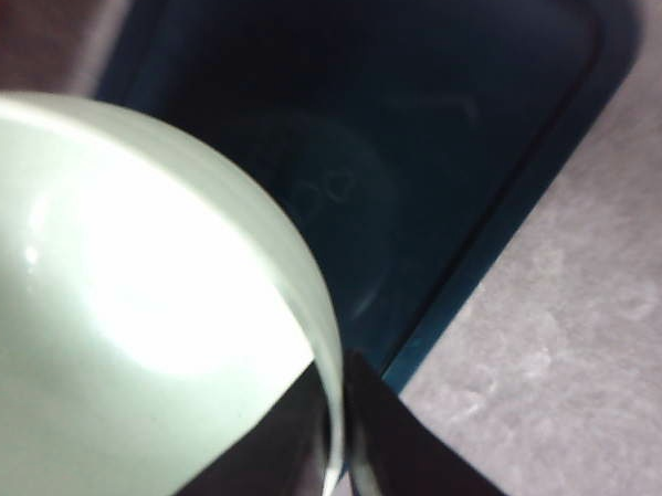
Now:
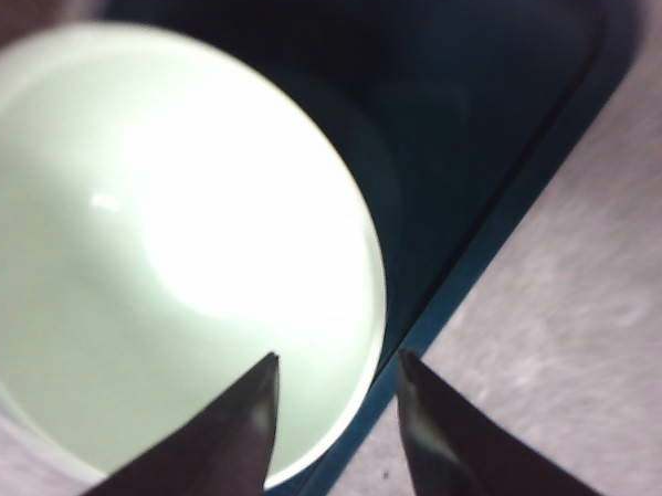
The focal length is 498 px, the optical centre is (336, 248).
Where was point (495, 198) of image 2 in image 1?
[502, 193]
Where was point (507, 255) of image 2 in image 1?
[515, 250]
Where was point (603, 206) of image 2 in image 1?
[610, 200]
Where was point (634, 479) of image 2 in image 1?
[648, 474]
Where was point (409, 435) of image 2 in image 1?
on the gripper
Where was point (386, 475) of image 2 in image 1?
hidden
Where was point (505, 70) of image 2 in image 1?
[509, 68]
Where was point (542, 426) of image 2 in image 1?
[553, 420]
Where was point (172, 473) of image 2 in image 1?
on the gripper
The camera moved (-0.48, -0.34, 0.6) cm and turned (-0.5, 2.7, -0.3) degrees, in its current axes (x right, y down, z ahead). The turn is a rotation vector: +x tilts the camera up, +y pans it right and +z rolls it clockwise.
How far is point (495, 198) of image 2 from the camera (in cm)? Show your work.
Match in image 1: (502, 193)
Lens distortion: small
Corrected for the turn = (502, 193) rotated by (0.5, -2.7, 0.3) degrees = (477, 190)
Disparity in x = 477 − 495 = -18 px
Pixels from centre = 477 − 336 = 141 px
Depth = (focal length × move right − pixels from centre × move ahead) ÷ disparity = (498 × (-0.48) − 141 × 0.6) ÷ (-18) = (-239.04 − 84.6) ÷ (-18) = -323.64 ÷ (-18) = 18.0 cm
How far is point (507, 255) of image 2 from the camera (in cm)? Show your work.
Match in image 1: (515, 250)
Lens distortion: small
Corrected for the turn = (515, 250) rotated by (0.5, -2.7, 0.3) degrees = (489, 247)
Disparity in x = 489 − 507 = -18 px
Pixels from centre = 489 − 336 = 153 px
Depth = (focal length × move right − pixels from centre × move ahead) ÷ disparity = (498 × (-0.48) − 153 × 0.6) ÷ (-18) = (-239.04 − 91.8) ÷ (-18) = -330.84 ÷ (-18) = 18.4 cm
